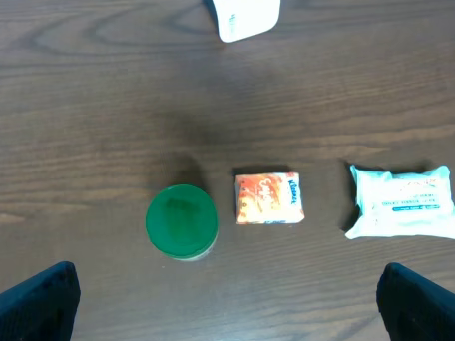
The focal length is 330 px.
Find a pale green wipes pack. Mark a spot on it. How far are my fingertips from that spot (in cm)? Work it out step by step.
Where the fingertips would meet: pixel (222, 281), depth ≈ 9.5 cm
Pale green wipes pack: pixel (404, 200), depth ≈ 36.0 cm
Forward = object depth − fingertip depth = 36.0 − 9.5 = 26.5 cm
Right of the fingertips ≈ 20.0 cm
Down from the fingertips ≈ 0.5 cm
Straight-line distance = √(forward² + right² + down²) = √(26.5² + 20.0² + 0.5²) = 33.2 cm
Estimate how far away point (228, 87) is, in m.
0.43
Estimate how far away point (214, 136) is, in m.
0.41
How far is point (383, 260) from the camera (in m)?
0.36
